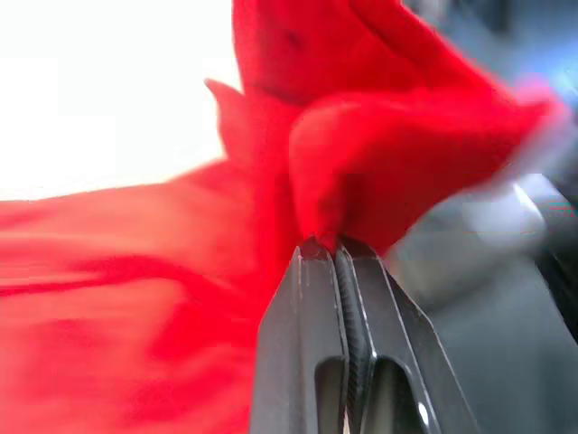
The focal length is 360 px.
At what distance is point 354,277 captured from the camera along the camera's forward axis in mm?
72

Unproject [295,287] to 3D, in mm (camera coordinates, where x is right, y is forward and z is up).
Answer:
(1, 68, -14)

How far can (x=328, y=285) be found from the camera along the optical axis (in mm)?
69

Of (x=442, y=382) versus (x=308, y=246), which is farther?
(x=308, y=246)

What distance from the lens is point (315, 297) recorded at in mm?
66

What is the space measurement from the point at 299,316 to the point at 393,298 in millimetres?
19

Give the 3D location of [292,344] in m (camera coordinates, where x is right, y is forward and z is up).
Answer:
(0.000, 0.059, -0.021)

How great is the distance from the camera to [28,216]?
24.5 cm

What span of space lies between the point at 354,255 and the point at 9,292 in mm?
220

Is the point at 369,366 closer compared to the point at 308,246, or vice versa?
the point at 369,366

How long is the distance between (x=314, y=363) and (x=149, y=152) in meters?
0.28

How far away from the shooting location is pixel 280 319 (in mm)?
65

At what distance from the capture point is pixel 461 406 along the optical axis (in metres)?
0.05

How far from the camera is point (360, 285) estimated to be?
0.227 feet

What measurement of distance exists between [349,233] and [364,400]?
3.8 cm

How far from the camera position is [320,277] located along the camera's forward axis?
0.231 feet
